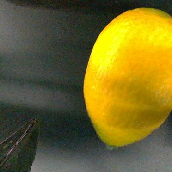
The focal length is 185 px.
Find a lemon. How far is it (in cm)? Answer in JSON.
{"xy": [136, 75], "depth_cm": 8.7}
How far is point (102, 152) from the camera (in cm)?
14.4
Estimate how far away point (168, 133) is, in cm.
13.5
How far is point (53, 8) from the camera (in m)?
0.161
